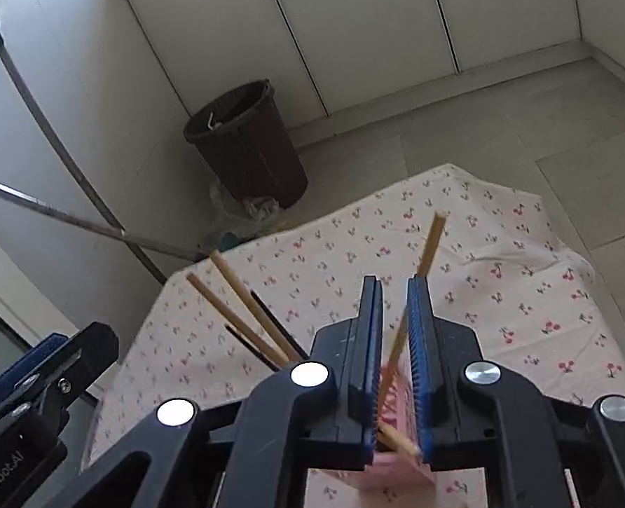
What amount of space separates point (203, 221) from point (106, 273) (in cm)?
42.2

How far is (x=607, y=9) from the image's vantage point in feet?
2.428

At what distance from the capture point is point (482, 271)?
1.377 ft

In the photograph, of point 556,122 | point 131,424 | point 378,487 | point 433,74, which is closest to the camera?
point 378,487

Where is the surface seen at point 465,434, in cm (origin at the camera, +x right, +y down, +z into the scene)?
(2.4, 3.1, 6.4)

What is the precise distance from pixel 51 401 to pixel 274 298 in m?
0.406

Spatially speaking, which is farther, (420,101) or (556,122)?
(420,101)

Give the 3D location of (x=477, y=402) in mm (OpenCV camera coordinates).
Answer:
(27, 27, 69)

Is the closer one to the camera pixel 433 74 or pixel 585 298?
pixel 585 298

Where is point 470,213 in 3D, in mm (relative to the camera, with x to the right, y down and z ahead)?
(183, -45, 478)

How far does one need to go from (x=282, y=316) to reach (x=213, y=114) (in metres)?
0.792

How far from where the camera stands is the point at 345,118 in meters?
1.241

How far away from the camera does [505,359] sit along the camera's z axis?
1.157ft

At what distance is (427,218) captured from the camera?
0.509m

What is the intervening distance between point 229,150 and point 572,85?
3.134ft

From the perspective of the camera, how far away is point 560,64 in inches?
41.10

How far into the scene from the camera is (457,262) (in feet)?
1.449

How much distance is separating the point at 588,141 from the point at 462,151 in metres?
0.320

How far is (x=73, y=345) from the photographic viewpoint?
0.503ft

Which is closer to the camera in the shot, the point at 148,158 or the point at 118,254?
the point at 118,254

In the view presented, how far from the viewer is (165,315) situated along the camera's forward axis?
0.619 metres

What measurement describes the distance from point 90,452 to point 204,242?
2.355 feet

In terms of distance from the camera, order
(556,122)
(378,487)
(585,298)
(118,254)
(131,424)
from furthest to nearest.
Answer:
(556,122) → (118,254) → (131,424) → (585,298) → (378,487)
